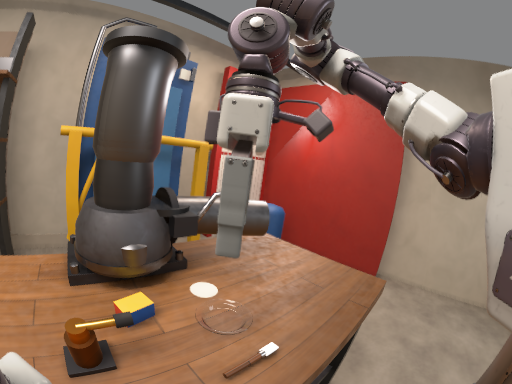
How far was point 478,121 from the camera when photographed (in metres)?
0.16

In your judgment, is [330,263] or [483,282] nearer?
[330,263]

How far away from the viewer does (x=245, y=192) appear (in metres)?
0.19

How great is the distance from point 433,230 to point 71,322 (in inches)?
129.10

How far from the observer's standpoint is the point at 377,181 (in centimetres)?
266.7

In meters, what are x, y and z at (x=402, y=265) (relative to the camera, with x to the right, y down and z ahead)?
(1.997, 1.002, 2.479)

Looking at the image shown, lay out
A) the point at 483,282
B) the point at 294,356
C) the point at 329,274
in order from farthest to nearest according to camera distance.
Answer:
the point at 483,282 > the point at 329,274 > the point at 294,356

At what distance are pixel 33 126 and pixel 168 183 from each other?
1943 millimetres

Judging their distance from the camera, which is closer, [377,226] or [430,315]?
[430,315]

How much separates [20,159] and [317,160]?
4105 mm

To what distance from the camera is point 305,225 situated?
11.422 feet

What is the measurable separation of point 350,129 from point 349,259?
1869 mm

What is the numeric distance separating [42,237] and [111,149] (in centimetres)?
249.4

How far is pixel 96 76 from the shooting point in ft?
4.26

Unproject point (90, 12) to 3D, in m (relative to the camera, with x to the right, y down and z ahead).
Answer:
(-2.122, -2.301, 1.622)

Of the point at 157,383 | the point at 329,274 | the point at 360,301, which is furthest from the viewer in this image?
the point at 329,274

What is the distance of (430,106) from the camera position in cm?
22.3

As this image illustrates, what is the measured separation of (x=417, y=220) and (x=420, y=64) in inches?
85.99

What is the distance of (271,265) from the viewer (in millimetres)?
1017

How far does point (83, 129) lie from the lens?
119.8 centimetres

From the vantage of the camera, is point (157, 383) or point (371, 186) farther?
point (371, 186)

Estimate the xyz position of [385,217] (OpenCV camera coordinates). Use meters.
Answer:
(1.698, 0.334, 2.581)

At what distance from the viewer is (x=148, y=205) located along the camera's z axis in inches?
29.23
